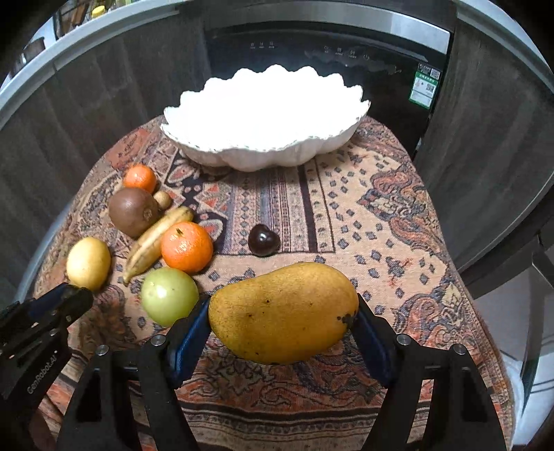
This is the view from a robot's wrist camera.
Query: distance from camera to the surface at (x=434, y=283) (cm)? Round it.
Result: 16 cm
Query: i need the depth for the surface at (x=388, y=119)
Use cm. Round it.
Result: 35 cm
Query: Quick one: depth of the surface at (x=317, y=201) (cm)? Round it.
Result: 22 cm
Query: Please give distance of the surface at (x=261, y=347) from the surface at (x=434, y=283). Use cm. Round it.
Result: 17 cm
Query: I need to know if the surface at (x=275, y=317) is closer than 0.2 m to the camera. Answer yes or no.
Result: yes
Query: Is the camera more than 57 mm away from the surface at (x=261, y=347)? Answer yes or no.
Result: yes
